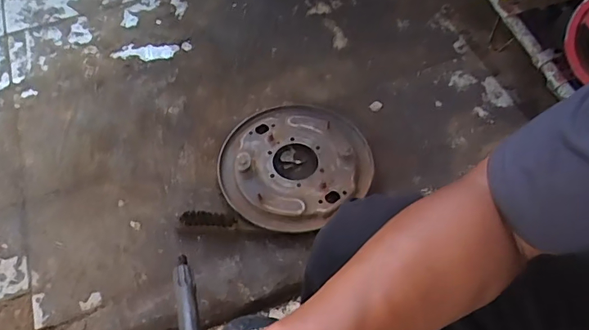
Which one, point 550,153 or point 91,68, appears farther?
point 91,68

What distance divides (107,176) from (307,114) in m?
0.431

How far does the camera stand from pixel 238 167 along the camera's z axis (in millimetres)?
886

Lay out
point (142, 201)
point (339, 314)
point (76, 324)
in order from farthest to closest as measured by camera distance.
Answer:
point (142, 201)
point (76, 324)
point (339, 314)

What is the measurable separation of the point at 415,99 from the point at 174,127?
20.59 inches

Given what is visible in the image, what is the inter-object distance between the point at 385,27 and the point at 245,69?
354 mm

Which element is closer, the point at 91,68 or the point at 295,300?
the point at 295,300

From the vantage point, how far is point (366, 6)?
3.726ft

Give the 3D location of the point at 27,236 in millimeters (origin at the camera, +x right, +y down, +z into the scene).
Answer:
(-506, 136, 867)

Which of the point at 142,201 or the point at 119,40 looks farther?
the point at 119,40

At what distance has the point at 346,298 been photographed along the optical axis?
30.2 centimetres

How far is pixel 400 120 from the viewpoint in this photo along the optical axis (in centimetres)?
97.4

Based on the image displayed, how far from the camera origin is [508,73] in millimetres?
1018

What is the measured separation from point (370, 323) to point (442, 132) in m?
0.710

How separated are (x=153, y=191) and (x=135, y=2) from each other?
1.827 ft

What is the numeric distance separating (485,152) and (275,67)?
1.612 ft

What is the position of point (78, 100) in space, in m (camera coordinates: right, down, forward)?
(-0.480, -0.144, 1.016)

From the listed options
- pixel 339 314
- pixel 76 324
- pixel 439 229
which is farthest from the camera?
pixel 76 324

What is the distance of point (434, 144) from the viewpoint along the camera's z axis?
0.924 metres

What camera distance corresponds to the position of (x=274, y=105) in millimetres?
988

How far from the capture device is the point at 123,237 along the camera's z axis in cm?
86.2

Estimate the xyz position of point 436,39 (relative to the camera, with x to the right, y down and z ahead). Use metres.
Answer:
(0.330, -0.292, 1.064)

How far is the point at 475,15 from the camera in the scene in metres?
1.088
